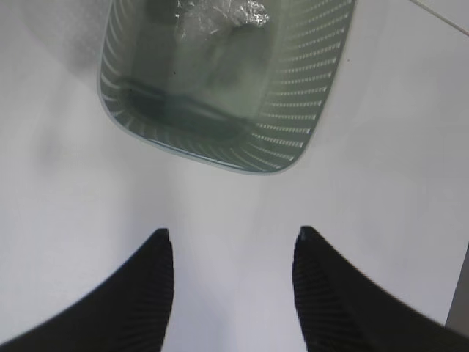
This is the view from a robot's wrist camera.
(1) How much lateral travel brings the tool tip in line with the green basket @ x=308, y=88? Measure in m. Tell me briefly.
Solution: Estimate: 0.06 meters right.
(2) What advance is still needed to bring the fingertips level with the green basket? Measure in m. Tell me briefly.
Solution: About 0.18 meters along the axis.
